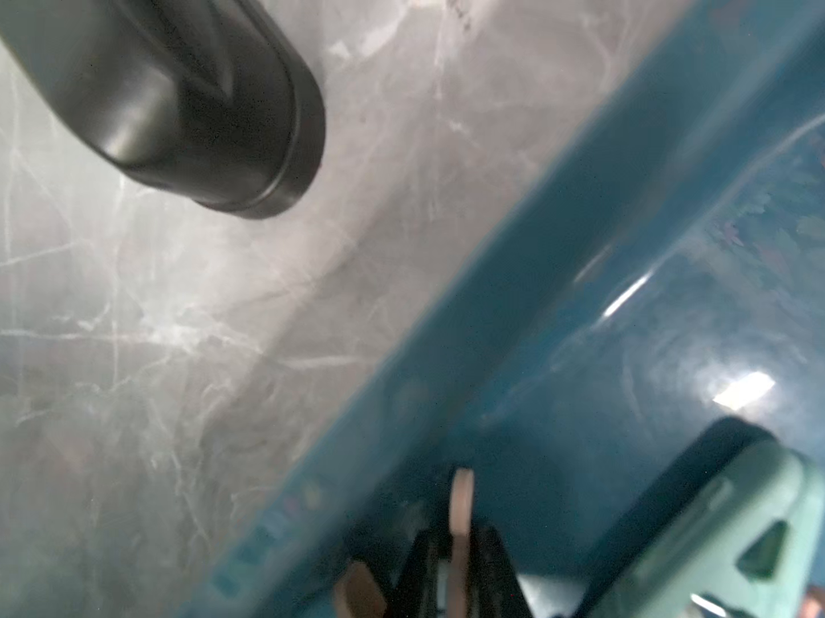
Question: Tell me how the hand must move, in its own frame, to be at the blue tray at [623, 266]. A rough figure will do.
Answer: right by 4 centimeters, up by 6 centimeters, forward by 1 centimeter

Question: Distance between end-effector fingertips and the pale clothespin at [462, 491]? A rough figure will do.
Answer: 2 centimeters

